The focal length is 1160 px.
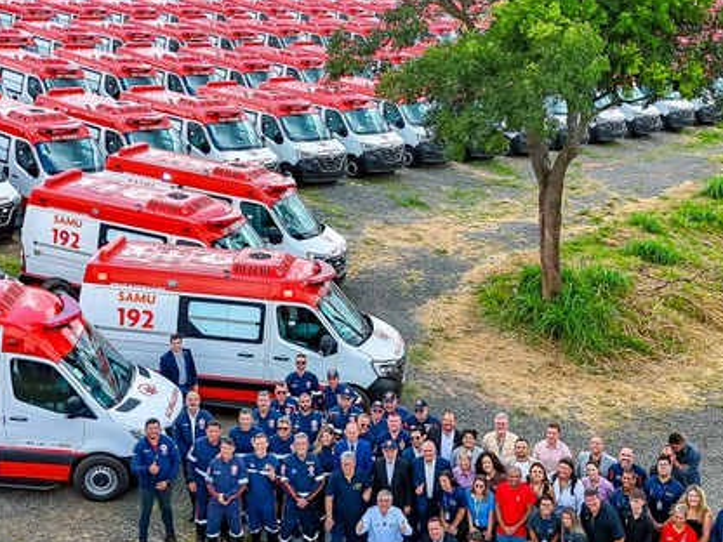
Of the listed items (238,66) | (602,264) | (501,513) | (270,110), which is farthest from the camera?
(238,66)

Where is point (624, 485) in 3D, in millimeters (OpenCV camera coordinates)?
(2623, 2135, 11616)

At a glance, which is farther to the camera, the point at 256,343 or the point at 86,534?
the point at 256,343

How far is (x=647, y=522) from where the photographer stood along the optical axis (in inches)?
448

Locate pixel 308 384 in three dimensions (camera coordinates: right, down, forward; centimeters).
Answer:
(-66, 141, 1452)

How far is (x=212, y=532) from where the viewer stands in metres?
12.3

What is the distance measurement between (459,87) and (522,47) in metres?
1.23

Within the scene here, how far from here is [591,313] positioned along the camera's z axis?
799 inches

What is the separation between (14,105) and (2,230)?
4.20 meters

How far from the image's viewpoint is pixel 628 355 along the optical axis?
1991 centimetres

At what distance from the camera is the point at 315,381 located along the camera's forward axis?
48.7ft

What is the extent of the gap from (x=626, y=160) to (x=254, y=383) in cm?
2194

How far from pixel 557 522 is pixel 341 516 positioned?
2.17 m

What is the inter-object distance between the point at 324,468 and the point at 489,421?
5115 millimetres

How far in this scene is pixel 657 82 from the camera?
1908cm

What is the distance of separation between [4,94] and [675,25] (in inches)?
698

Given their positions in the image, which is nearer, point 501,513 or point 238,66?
point 501,513

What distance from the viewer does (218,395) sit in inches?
622

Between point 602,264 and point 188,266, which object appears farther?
point 602,264

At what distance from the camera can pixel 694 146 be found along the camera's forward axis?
37.6 meters

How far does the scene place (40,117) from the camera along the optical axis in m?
23.8

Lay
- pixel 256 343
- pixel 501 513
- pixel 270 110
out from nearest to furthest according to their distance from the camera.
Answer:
pixel 501 513 → pixel 256 343 → pixel 270 110

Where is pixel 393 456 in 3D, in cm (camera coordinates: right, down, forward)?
(34, 193, 1216)
